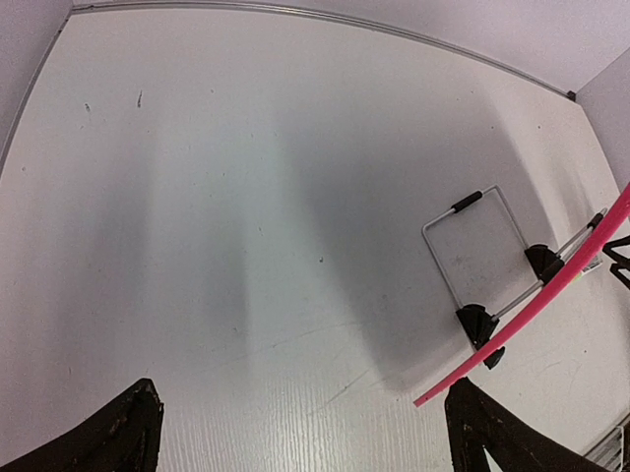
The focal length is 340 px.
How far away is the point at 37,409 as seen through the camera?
196 millimetres

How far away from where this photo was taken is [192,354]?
25.2cm

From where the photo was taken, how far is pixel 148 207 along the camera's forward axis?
285 mm

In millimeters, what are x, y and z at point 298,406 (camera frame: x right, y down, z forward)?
(-7, 150, 258)

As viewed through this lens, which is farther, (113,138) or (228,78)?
(228,78)

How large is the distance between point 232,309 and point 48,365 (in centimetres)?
17.8

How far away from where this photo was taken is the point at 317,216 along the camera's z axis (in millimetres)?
324

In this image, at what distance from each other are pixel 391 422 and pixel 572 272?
0.781ft

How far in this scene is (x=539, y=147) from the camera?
1.581 feet

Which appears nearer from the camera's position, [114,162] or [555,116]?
[114,162]

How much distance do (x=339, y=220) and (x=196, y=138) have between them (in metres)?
0.168

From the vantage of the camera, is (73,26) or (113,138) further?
(73,26)

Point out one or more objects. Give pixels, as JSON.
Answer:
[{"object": "wire prop", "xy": [483, 245]}]

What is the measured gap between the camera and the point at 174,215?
289 mm

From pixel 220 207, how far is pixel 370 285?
0.158 meters

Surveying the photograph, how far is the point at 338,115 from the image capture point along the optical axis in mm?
377

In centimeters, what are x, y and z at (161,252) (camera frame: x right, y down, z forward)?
(-12.7, 2.0, 27.5)

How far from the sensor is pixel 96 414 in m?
0.066
